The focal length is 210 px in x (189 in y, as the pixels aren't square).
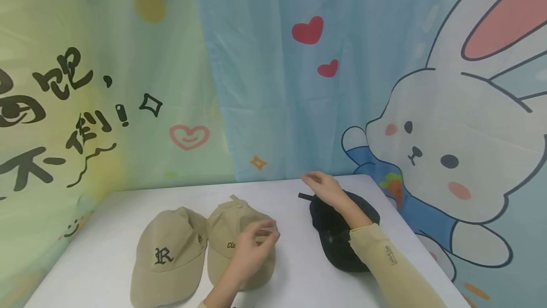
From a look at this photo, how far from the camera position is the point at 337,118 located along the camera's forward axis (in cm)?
68.0

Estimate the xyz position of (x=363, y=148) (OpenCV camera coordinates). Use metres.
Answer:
(0.346, -0.022, 0.751)

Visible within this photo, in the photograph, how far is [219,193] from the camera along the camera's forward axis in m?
0.755

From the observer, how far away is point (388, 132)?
2.128 ft

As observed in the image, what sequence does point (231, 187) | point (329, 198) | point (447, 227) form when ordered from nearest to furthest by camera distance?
point (329, 198) → point (447, 227) → point (231, 187)

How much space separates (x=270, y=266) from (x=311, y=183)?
0.850 ft

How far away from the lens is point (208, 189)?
2.558 feet

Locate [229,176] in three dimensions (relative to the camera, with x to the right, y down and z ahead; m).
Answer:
(-0.138, 0.095, 0.802)

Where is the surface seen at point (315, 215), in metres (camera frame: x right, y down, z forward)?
(0.150, 0.207, 0.642)

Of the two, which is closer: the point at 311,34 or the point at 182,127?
the point at 311,34

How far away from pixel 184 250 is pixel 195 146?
1.138 ft

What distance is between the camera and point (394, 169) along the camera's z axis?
2.318 feet

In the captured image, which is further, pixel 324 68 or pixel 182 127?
pixel 182 127

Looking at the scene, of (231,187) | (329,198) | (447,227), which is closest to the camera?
(329,198)

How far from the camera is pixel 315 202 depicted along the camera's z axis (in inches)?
26.16

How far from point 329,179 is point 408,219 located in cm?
33.5

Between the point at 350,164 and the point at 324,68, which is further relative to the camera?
the point at 350,164

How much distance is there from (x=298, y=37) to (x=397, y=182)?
0.600 m

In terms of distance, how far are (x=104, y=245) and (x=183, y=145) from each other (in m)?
0.388

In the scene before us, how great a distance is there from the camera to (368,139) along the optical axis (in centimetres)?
68.7

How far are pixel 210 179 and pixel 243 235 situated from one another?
1.315 feet

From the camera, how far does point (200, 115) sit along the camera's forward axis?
649 millimetres

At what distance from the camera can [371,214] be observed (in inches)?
23.91
